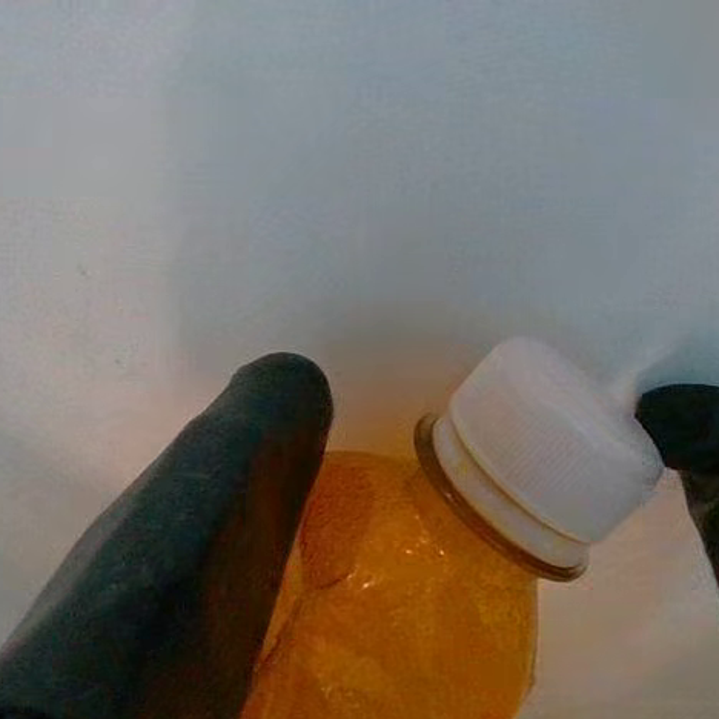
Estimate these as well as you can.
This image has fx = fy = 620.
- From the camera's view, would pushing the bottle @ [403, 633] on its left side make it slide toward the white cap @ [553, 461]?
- Yes.
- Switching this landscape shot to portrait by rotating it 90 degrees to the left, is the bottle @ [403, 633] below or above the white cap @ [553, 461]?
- Below.
